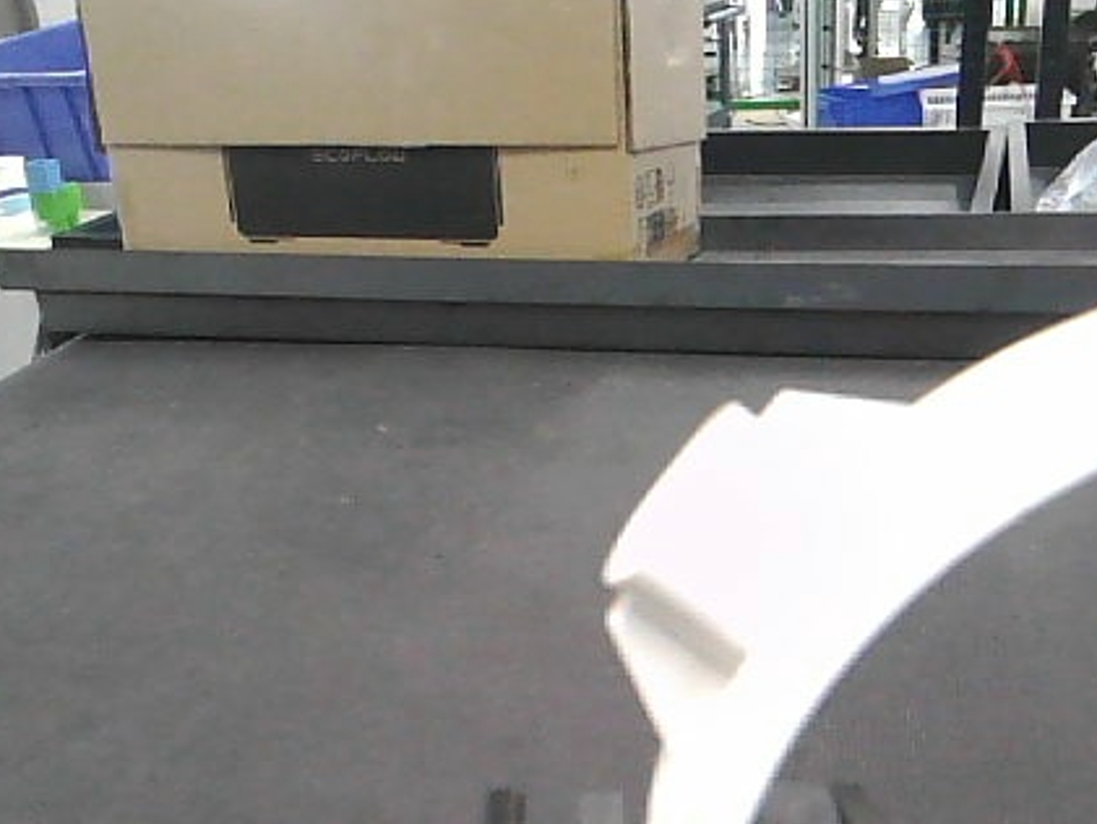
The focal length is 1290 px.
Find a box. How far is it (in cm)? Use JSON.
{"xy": [394, 110], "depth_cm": 103.2}
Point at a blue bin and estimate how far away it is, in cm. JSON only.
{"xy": [11, 97], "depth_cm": 173.7}
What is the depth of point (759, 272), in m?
1.00
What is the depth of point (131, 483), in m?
0.89
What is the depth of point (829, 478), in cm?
9.9
